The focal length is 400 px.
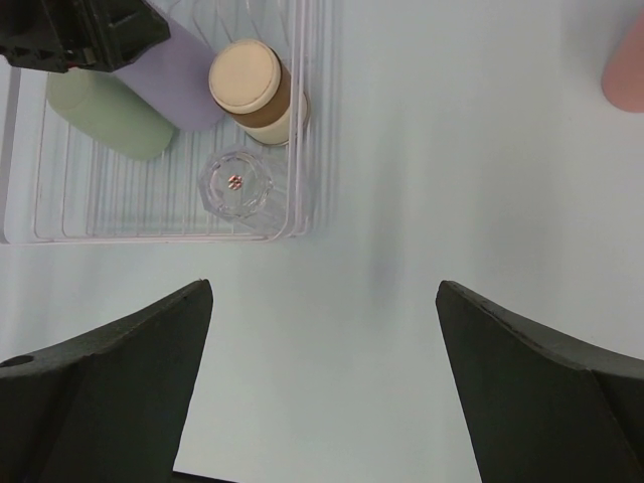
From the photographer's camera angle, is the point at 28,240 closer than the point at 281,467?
No

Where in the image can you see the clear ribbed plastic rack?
[131, 201]

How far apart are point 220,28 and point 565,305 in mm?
480

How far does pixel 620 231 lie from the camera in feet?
1.134

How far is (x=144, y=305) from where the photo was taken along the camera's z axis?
1.507 feet

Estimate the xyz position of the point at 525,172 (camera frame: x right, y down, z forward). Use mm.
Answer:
(188, -68, 369)

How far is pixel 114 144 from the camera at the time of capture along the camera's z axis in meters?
0.399

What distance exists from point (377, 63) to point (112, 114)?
10.61 inches

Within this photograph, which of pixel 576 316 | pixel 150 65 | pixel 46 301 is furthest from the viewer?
pixel 46 301

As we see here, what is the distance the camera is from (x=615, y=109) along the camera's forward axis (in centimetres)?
35.6

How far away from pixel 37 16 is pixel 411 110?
31.0 cm

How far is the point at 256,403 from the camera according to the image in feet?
1.358

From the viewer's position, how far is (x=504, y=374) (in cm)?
9.4

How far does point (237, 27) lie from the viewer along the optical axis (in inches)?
18.27

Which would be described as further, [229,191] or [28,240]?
[28,240]

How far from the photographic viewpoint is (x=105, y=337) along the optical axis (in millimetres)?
90

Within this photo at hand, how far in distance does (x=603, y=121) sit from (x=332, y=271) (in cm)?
29.0

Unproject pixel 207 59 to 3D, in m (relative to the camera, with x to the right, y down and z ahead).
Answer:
(-0.112, -0.174, 0.369)
